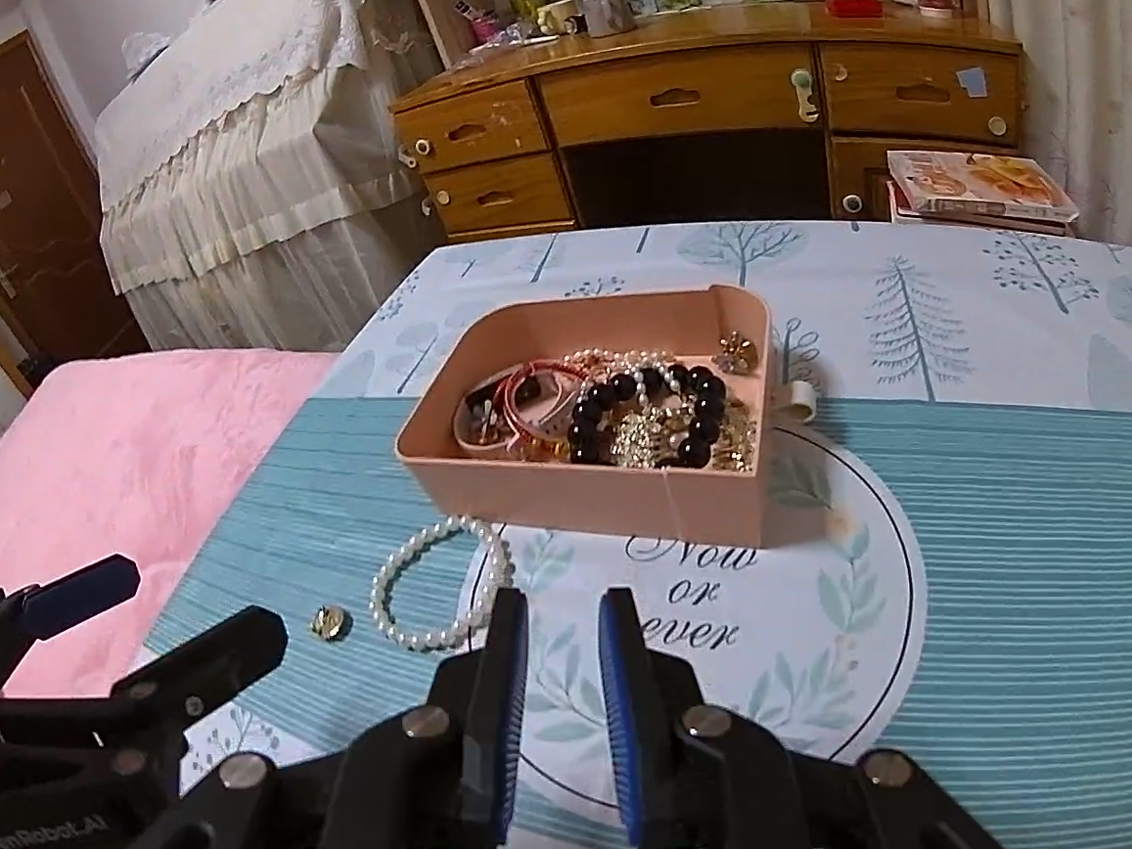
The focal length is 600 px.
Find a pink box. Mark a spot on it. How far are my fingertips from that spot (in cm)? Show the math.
Where the fingertips would meet: at (566, 614), depth ≈ 12.9 cm
Pink box: at (702, 507), depth ≈ 23.5 cm
Ahead = object depth - fingertip depth = 23.5 - 12.9 = 10.6 cm
Right of the fingertips ≈ 5.6 cm
Down from the fingertips ≈ -1.3 cm
Straight-line distance = √(ahead² + right² + down²) = √(10.6² + 5.6² + (-1.3)²) = 12.1 cm
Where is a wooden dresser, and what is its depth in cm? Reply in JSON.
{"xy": [496, 135], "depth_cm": 104.0}
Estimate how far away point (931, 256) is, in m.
0.343
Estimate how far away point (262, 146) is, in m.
1.149
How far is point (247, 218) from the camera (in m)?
1.303
